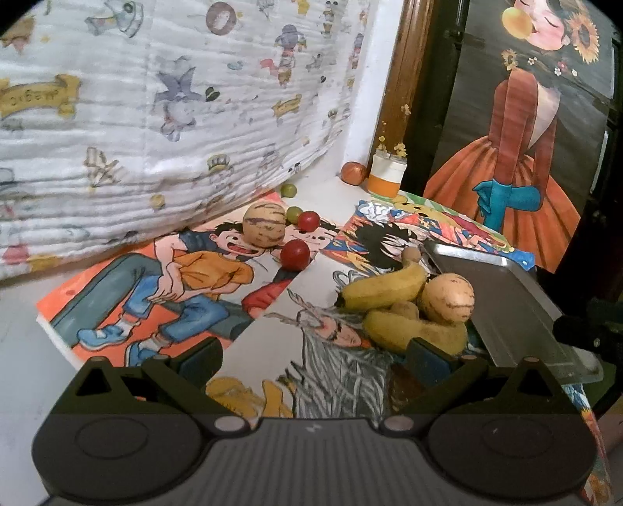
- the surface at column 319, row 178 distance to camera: 636mm
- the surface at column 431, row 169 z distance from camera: 866mm
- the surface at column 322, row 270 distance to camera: 297mm
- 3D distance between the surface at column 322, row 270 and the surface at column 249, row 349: 135mm
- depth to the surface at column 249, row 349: 183mm
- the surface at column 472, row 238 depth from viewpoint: 480mm
